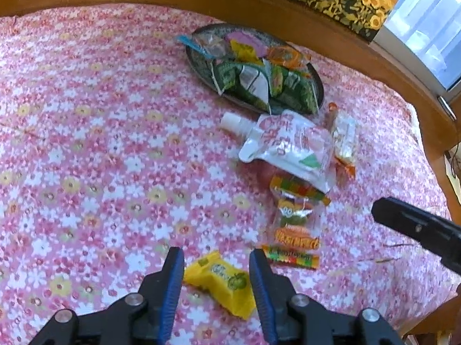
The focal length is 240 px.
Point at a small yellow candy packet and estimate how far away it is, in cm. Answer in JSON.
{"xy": [224, 280], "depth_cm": 12.1}
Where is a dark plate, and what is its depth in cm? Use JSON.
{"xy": [197, 61], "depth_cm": 22.0}
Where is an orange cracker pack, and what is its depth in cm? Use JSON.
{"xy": [343, 134], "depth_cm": 22.4}
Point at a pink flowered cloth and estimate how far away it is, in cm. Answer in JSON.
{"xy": [69, 162], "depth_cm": 14.5}
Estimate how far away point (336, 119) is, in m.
0.23
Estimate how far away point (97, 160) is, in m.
0.15
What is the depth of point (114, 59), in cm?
20.1
